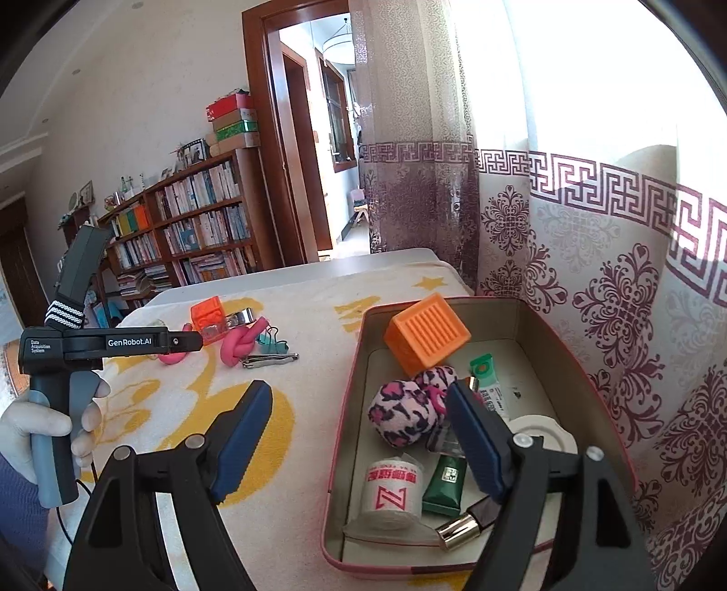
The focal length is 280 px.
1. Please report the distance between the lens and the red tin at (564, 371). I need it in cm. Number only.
18.2
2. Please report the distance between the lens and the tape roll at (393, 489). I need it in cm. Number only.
13.4
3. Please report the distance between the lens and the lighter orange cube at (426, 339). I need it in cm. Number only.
22.7
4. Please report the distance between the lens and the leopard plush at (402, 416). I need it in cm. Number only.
18.1
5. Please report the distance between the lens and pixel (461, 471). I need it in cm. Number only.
15.7
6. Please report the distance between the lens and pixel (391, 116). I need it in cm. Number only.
48.0
